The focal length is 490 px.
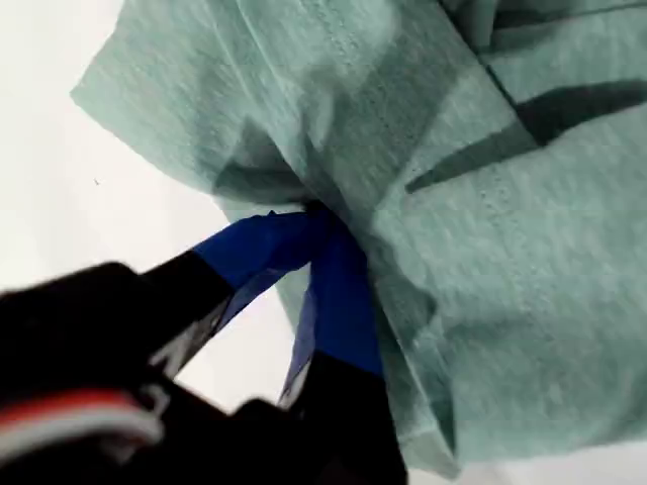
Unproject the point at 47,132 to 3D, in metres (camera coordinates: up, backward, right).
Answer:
(0.044, -0.200, -0.109)

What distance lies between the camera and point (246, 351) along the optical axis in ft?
0.676

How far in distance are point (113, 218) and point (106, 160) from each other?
25 millimetres

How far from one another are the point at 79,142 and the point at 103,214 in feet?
0.098

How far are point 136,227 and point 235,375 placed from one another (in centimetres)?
7.5

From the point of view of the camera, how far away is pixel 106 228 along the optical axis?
21.0 cm

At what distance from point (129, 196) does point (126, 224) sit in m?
0.014

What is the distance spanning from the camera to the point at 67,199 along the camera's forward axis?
0.210m

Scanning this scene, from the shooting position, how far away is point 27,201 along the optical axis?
0.723 ft

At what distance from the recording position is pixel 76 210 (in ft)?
0.692

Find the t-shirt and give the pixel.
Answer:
[486,252]

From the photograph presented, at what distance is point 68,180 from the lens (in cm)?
20.5

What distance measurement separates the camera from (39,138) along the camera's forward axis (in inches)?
7.98

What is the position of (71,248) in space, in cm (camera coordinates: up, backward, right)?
(-0.2, -22.4, -11.2)

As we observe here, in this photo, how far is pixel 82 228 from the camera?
0.705 feet
